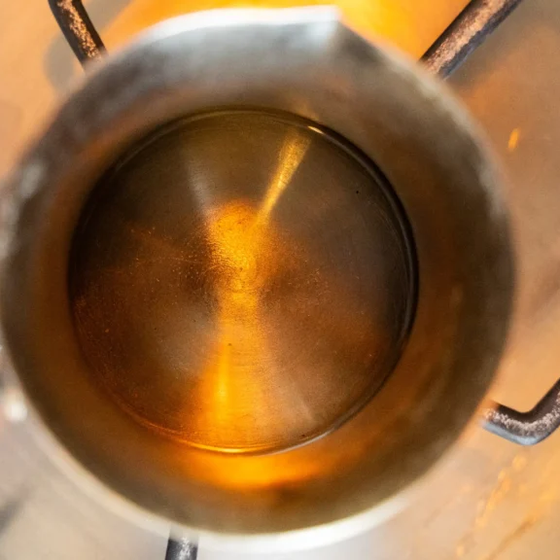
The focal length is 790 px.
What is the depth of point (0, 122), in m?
0.153
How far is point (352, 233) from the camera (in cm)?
15.6
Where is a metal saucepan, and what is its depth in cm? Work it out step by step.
Position in the image: (254, 272)
Endpoints: (158, 519), (345, 29)
Size in pixels = sqrt((345 - 158)^2 + (519 - 29)^2) = 524 px
Physical size: about 10.0 cm
Depth = focal length * physical size / size in pixels = 790 * 10.0 / 524 = 15.1 cm
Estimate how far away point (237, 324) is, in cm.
15.3
